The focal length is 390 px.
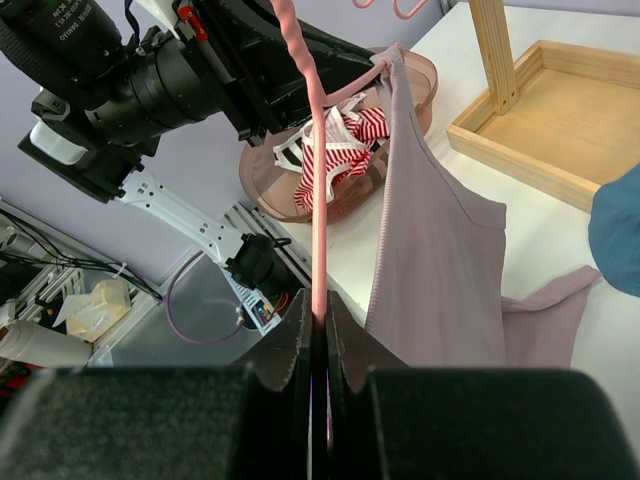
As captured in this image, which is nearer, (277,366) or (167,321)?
(277,366)

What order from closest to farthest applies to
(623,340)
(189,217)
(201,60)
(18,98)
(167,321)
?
(201,60)
(623,340)
(189,217)
(18,98)
(167,321)

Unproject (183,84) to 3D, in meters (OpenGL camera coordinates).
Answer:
(-0.090, 0.103, -0.250)

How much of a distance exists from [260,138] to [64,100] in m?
0.133

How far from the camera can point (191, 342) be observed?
2.637 ft

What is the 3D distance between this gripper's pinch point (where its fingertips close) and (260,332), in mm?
610

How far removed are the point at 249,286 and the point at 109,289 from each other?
1.620 feet

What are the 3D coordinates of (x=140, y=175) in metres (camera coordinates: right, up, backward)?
(-0.263, 0.099, -0.557)

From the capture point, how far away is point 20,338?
0.832 meters

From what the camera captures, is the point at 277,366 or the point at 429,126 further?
the point at 429,126

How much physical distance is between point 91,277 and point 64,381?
3.945 ft

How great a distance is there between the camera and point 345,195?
0.707 metres

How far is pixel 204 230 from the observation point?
2.003 ft

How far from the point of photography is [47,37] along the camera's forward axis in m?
0.224

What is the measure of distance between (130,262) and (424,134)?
0.711 m

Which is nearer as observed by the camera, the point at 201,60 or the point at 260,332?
the point at 201,60

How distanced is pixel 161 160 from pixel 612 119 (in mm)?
823

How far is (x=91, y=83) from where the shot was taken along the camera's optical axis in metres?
0.256

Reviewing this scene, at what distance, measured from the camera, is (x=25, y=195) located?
727 millimetres

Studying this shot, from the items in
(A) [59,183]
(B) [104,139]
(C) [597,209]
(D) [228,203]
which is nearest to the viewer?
(B) [104,139]

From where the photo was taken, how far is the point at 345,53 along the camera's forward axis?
0.260 meters

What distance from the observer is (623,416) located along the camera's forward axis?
419 mm

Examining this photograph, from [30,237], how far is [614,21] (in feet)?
3.860

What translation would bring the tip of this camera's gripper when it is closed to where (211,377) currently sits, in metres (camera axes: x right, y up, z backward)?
(-0.008, 0.008, 0.116)

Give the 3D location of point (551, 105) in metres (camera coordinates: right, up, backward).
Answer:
(0.390, 0.238, -0.664)

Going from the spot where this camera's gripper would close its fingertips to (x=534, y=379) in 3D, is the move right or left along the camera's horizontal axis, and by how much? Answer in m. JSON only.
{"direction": "right", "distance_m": 0.020}

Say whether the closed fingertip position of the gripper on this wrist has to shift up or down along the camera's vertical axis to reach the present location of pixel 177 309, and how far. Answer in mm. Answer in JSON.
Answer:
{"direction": "down", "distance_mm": 128}
